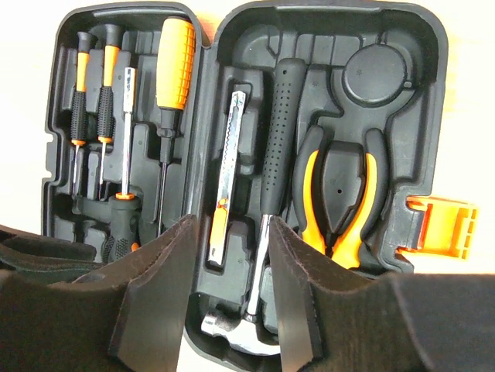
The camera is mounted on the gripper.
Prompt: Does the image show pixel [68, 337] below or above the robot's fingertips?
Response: Below

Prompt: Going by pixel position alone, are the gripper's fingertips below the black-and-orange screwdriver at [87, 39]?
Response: Yes

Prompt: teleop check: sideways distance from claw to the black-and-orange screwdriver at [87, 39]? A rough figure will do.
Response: Left by 127 millimetres

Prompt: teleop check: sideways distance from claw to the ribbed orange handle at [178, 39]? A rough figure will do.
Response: Left by 42 millimetres

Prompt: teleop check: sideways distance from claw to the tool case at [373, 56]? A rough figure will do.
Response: Right by 86 millimetres

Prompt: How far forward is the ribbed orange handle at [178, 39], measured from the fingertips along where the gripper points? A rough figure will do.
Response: 136 millimetres

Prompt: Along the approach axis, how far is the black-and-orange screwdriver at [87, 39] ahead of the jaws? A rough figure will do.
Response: 173 millimetres

